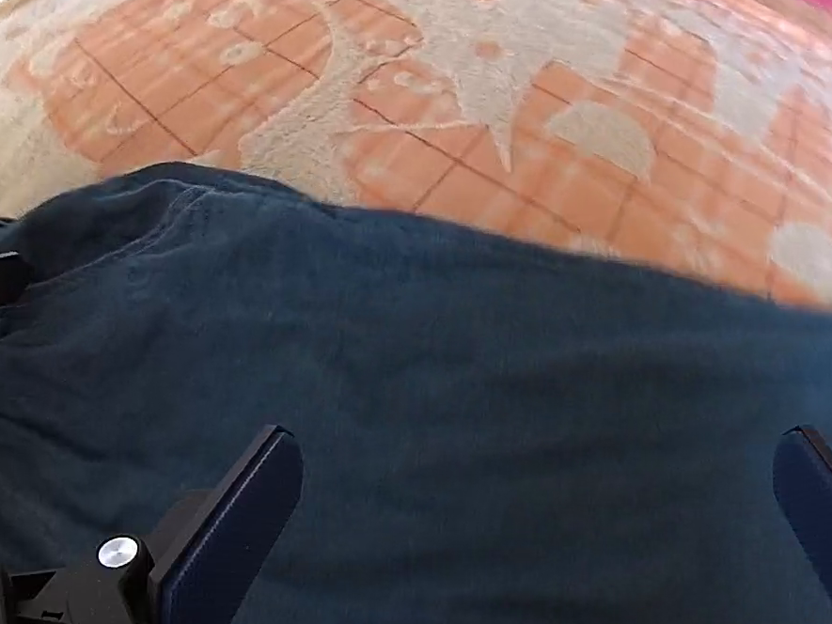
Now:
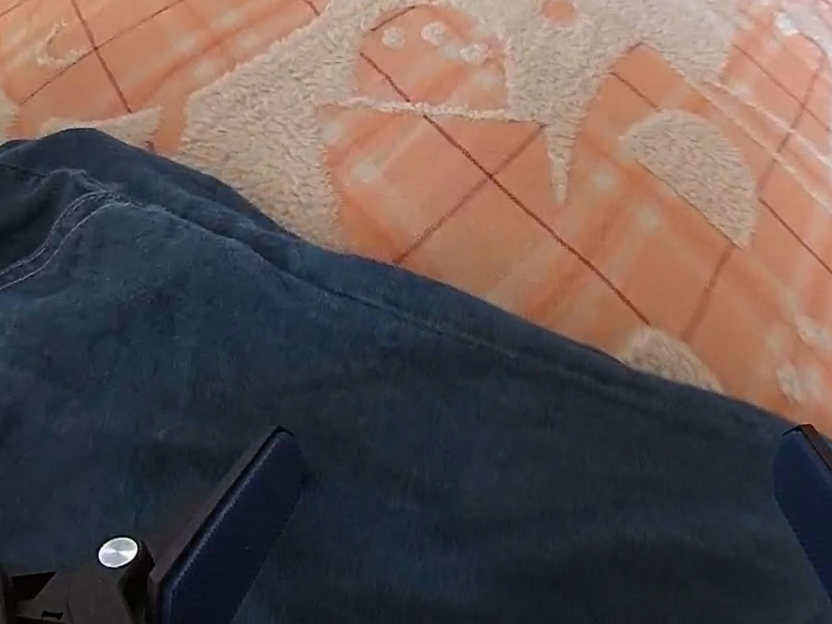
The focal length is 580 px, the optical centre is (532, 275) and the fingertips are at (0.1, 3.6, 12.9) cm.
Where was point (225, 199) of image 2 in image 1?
[284, 188]
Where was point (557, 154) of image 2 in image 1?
[501, 142]
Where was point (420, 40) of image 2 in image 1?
[394, 85]
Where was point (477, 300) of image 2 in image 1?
[461, 223]
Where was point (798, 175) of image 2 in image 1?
[686, 130]
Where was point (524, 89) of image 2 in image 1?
[471, 105]
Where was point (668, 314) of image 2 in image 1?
[594, 226]
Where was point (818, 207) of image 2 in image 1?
[705, 148]
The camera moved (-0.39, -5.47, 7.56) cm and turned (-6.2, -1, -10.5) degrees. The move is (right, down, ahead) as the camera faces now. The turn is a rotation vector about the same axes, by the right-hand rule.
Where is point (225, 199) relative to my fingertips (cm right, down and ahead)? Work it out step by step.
Same point in image 1: (284, 188)
Lens distortion: significant, but it mostly cancels in the depth
Without the rotation = (284, 188) rotated by (6.2, 1, 10.5) degrees = (316, 80)
Disparity in y = 80 - 199 = -119 px
Pixels from centre = 80 - 275 = -195 px
Depth = (focal length * move down - pixels from centre * move ahead) / disparity = (580 * (-5.47) - (-195) * 7.56) / (-119) = (-3172.6 - (-1474.2)) / (-119) = -1698.4 / (-119) = 14.3 cm
Right of the camera ≈ -8.5 cm
Down from the camera ≈ -2.1 cm
From the fingertips = (right, down, depth) - fingertips = (-8.5, -2.1, 14.3) - (0.1, 3.6, 12.9) = (-8.6, -5.7, 1.4) cm
Is that point where the fingertips would close? no
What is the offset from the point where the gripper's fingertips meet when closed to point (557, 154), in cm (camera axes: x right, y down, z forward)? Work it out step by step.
Same point in image 1: (501, 142)
Lens distortion: small
Without the rotation = (501, 142) rotated by (6.2, 1, 10.5) degrees = (542, 72)
Disparity in y = 72 - 154 = -82 px
Pixels from centre = 72 - 275 = -203 px
Depth = (focal length * move down - pixels from centre * move ahead) / disparity = (580 * (-5.47) - (-203) * 7.56) / (-82) = (-3172.6 - (-1534.68)) / (-82) = -1637.92 / (-82) = 20.0 cm
Right of the camera = (x - centre x) * depth / focal length = (557 - 532) * 20.0 / 580 = 0.9 cm
Down from the camera = (y - centre y) * depth / focal length = (154 - 275) * 20.0 / 580 = -4.2 cm
From the fingertips = (right, down, depth) - fingertips = (0.9, -4.2, 20.0) - (0.1, 3.6, 12.9) = (0.8, -7.8, 7.1) cm
Is that point where the fingertips would close? no
